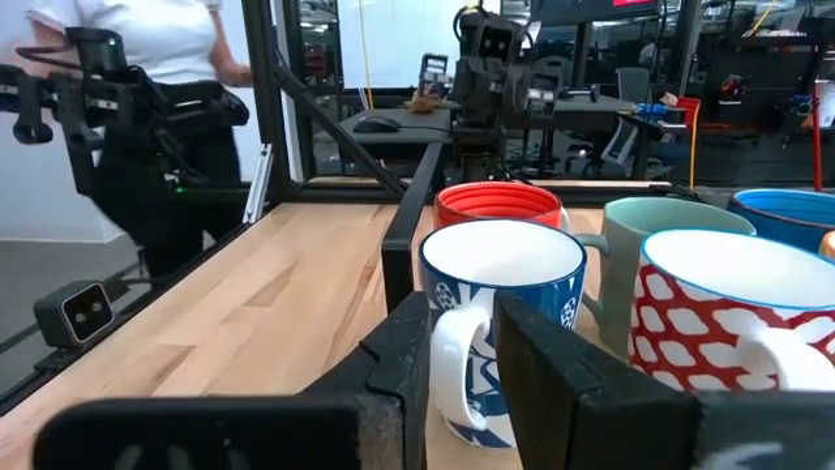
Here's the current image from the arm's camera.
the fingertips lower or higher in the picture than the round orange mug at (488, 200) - lower
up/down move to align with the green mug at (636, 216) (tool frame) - down: 4.0 centimeters
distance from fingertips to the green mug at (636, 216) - 25.5 centimeters
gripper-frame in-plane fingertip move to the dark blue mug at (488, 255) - right: 2.3 centimeters and down: 3.2 centimeters
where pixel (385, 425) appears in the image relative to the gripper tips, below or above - below
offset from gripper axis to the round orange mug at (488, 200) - right: 3.8 centimeters and down: 3.4 centimeters
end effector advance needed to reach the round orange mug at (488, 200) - 22.5 centimeters
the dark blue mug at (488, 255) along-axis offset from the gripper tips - 11.2 centimeters
